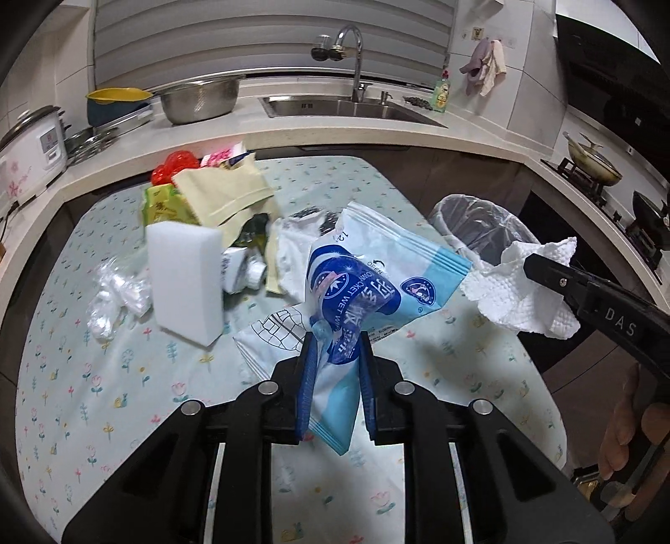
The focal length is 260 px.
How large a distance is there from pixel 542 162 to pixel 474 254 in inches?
36.28

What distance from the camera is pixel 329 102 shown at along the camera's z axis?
878 millimetres

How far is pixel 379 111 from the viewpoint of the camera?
3.016 feet

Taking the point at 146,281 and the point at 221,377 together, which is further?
the point at 146,281

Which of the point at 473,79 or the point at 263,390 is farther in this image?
the point at 473,79

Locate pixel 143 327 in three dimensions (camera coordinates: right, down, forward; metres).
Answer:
(-0.207, 0.060, 0.215)

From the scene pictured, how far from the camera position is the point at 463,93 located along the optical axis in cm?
93.9

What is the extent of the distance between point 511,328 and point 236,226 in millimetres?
244

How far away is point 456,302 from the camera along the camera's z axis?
0.275m

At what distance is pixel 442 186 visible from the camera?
76.2 cm

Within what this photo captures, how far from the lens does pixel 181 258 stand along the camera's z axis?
0.586ft

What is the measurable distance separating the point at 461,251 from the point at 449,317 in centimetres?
11.9

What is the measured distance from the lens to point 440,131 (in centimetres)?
64.4

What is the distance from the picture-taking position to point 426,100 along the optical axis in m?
0.961

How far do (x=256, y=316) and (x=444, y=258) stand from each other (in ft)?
0.627

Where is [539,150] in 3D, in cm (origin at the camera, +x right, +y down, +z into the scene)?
(108.9, -65.2, 93.7)

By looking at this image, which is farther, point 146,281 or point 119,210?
point 119,210

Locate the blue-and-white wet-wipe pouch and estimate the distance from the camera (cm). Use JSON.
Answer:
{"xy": [369, 285], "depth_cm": 10.6}
